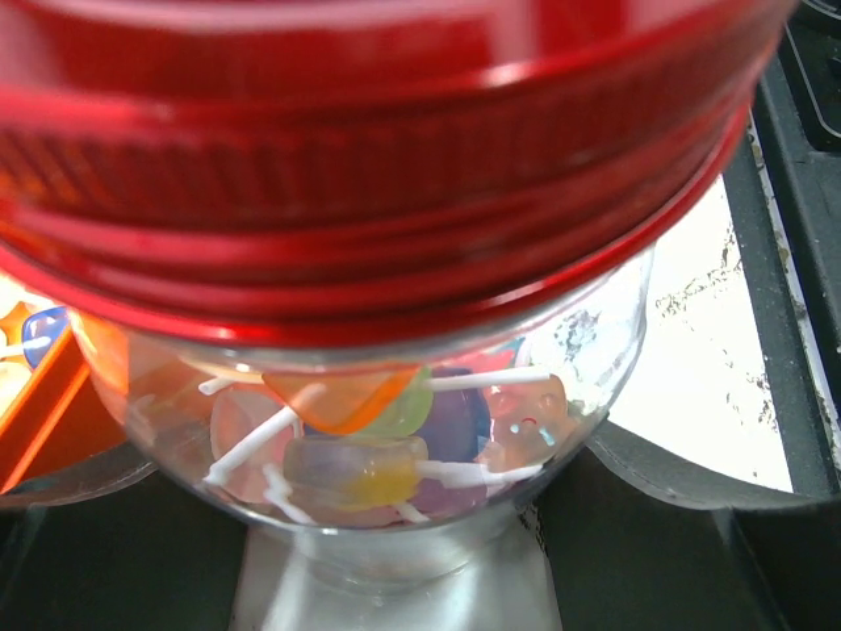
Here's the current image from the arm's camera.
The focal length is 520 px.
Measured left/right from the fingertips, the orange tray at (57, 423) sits 62mm left.
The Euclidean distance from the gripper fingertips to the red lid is 111mm.
